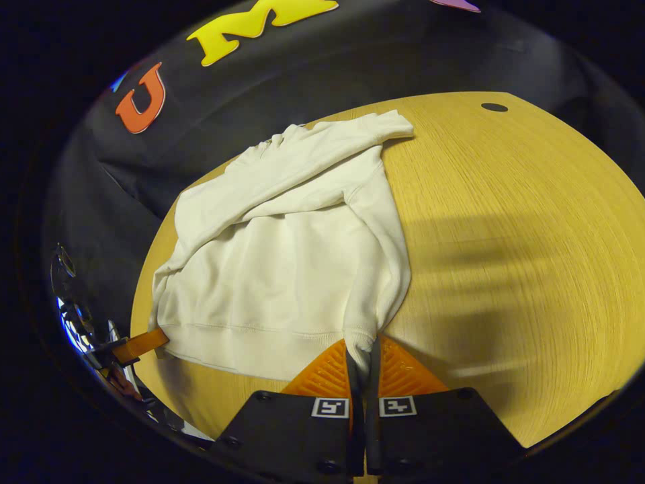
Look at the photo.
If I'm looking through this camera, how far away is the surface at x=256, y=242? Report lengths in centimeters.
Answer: It's about 22.2 centimetres away.
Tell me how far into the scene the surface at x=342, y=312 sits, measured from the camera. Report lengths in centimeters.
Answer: The surface at x=342, y=312 sits about 15.3 centimetres away.
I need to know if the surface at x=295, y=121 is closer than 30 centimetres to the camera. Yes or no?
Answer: no
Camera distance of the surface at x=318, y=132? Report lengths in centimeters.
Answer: It's 34.1 centimetres away.
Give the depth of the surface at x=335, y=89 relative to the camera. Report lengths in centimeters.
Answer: Looks like 38.6 centimetres.
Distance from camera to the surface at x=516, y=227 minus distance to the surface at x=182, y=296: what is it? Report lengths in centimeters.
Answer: Approximately -10.8 centimetres.
